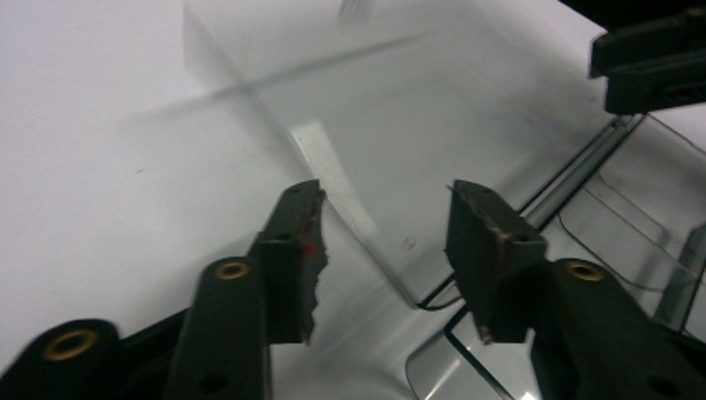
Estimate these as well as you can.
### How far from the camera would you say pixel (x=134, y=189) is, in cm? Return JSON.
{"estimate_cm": 14.3}

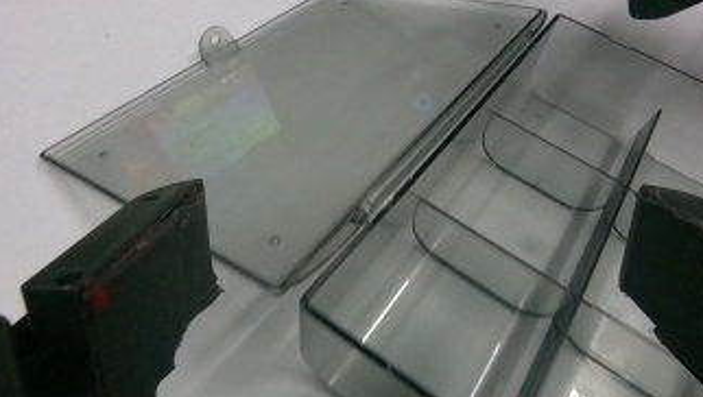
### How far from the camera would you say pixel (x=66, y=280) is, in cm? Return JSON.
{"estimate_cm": 6.1}

